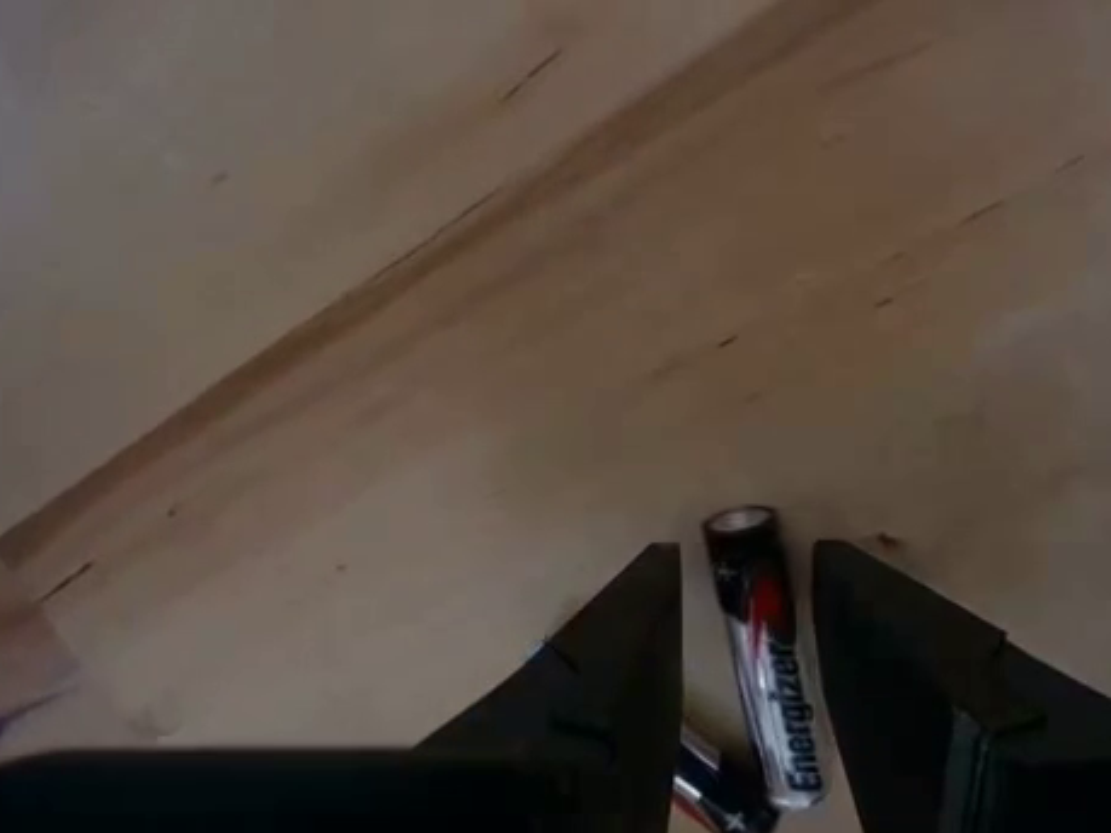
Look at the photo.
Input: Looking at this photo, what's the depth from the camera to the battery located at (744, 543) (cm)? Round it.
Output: 11
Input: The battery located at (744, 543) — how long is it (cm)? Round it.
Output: 4
